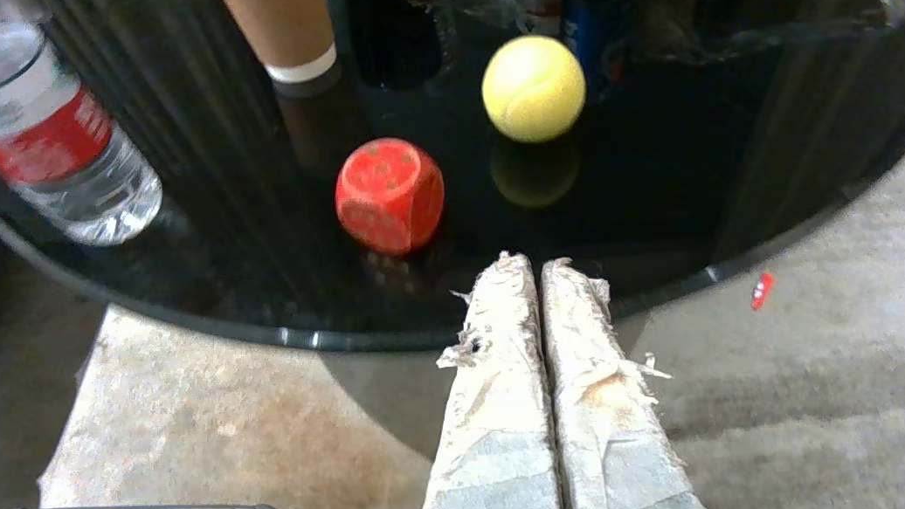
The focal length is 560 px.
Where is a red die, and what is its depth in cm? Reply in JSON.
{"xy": [390, 196], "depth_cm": 30.9}
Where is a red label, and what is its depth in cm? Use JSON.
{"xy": [38, 143], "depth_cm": 30.0}
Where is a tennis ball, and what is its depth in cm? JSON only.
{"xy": [534, 89], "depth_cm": 34.1}
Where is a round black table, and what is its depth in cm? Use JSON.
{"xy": [214, 300], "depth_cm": 34.2}
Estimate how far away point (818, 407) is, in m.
0.713
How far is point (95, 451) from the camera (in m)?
0.761
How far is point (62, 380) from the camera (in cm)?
82.2
